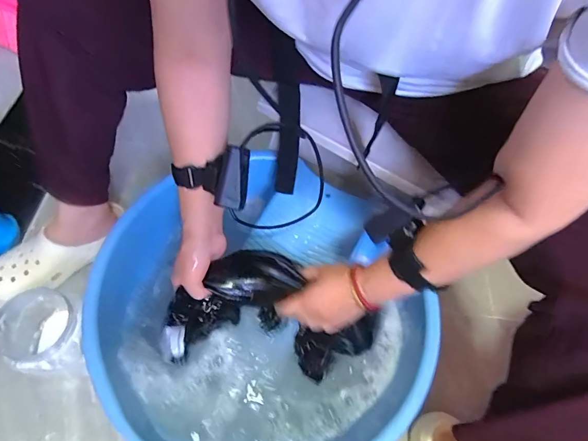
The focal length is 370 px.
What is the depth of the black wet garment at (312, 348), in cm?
52.4
